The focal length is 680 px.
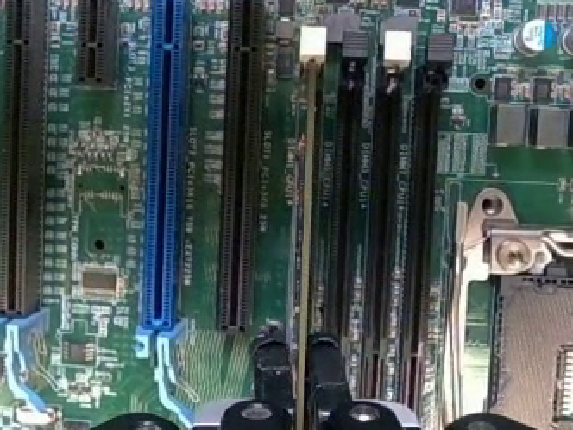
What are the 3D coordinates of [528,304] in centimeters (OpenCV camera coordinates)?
(6.4, 2.4, 18.6)

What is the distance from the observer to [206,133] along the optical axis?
185 mm

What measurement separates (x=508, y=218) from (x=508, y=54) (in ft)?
0.143

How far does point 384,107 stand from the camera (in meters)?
0.180

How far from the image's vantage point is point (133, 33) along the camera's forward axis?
0.601 ft

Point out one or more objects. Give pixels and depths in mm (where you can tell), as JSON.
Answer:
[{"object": "ram", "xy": [306, 228]}, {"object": "white latch", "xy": [313, 40], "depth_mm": 165}]

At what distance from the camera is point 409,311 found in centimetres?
18.6

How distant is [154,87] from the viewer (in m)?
0.177

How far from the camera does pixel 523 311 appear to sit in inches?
7.35

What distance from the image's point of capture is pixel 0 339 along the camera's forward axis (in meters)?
0.178

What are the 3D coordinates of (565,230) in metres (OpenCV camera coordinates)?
(0.073, 0.004, 0.185)

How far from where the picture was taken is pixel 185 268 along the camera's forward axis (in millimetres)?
189

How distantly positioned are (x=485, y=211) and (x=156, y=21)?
101mm

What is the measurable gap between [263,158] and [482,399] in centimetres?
8.8

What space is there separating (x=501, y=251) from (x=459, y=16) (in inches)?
2.47
